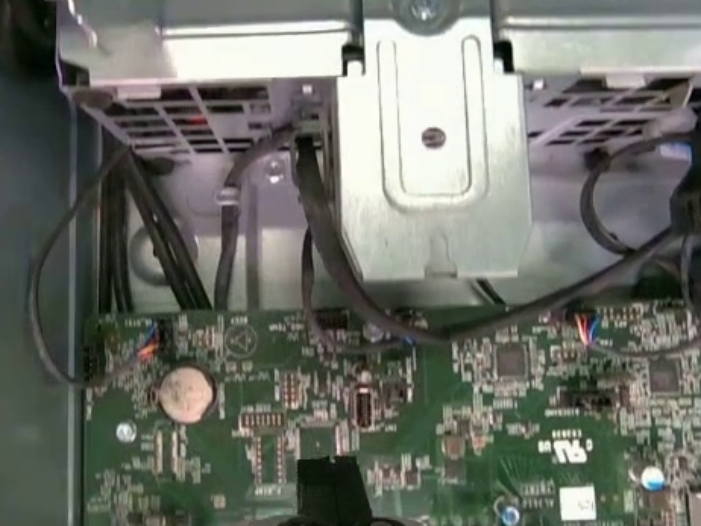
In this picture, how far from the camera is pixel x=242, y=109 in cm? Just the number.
18.2
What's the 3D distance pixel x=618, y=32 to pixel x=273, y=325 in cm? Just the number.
14.8
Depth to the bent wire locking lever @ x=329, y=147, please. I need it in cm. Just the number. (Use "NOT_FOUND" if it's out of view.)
NOT_FOUND
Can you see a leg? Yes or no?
no
